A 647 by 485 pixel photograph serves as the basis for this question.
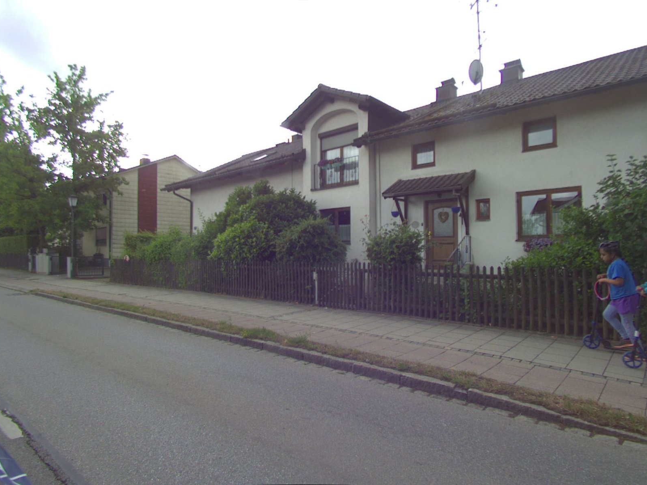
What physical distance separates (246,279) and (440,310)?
5.66 metres

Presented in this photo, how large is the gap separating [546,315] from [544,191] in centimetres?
513

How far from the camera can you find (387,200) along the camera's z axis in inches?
525

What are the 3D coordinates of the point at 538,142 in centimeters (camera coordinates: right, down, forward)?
(554, -252, 1070)

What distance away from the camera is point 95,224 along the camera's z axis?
2988 cm

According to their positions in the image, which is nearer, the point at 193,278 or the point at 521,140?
the point at 521,140

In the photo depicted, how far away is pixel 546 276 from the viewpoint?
6.46 meters

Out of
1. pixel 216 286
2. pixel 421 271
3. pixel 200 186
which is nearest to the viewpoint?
pixel 421 271

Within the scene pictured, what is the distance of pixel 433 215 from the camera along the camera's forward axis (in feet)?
41.0

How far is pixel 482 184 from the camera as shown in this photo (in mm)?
11443

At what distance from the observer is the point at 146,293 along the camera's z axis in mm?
12968

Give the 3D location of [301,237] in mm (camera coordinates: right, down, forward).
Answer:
(-571, -111, 10183)

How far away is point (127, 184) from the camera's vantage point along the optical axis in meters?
25.5

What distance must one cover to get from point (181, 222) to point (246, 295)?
909 inches

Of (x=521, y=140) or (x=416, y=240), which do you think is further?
(x=521, y=140)

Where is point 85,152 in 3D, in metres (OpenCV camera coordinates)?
(-15.47, -5.67, 25.47)

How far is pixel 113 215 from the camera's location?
91.9 feet

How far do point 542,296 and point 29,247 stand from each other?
29388mm

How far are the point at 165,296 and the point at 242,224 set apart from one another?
3.19m

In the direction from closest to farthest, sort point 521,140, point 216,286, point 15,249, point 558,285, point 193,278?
point 558,285, point 521,140, point 216,286, point 193,278, point 15,249

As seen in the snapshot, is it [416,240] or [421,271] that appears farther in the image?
[416,240]

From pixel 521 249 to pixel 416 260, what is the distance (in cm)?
417

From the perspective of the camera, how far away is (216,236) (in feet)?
45.1
